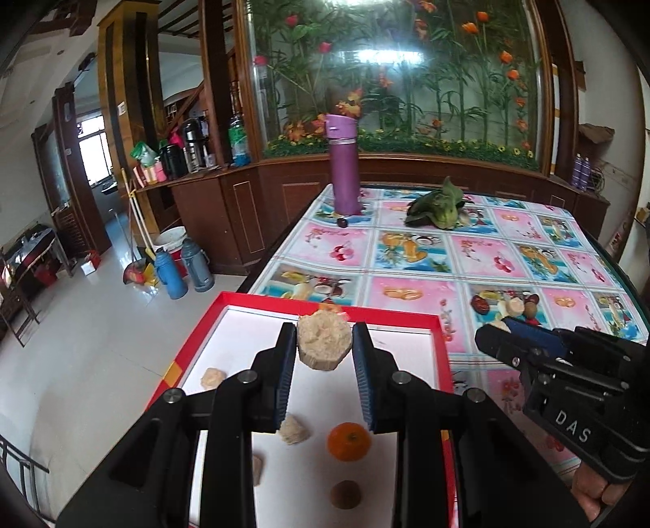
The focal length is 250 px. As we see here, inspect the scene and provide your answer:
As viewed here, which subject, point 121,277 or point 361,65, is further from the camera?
point 121,277

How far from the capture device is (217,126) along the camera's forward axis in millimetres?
1230

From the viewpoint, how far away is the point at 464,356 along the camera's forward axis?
0.230m

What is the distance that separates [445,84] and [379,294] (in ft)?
4.341

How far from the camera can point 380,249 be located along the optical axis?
41.7 centimetres

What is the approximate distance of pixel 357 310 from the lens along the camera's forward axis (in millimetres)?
265

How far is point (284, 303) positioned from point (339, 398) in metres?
0.123

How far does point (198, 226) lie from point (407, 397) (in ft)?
5.553

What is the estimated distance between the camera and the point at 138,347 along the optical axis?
114.6 cm

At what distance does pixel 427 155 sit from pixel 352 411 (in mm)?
1302

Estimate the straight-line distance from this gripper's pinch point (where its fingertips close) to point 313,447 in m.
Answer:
0.118

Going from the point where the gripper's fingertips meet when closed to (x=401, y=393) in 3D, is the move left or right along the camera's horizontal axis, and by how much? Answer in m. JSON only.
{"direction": "right", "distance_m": 0.025}

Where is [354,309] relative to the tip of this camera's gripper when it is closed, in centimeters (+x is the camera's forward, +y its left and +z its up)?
(13.4, -3.4, -1.0)

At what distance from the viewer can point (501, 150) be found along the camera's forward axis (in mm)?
1042

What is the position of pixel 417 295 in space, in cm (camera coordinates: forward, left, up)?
(31.7, -12.7, -3.7)

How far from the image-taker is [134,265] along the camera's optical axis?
1.710 metres

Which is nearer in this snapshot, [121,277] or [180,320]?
[180,320]

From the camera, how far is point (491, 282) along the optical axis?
31.6 cm

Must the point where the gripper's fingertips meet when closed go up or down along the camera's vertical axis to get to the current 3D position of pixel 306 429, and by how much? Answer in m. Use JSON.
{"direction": "down", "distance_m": 0.102}

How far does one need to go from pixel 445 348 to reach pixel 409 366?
0.041 meters

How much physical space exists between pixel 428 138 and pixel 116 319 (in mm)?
2370

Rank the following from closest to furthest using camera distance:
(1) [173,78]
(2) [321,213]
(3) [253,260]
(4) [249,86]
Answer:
(2) [321,213]
(4) [249,86]
(3) [253,260]
(1) [173,78]

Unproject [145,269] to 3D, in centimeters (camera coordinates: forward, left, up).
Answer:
(170.8, 147.4, -1.7)

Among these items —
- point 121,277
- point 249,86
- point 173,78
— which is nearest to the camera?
point 249,86

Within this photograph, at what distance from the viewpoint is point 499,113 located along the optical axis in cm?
94.5

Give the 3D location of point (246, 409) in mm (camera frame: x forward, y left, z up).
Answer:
(64, 23, -43)

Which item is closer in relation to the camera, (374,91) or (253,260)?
(374,91)
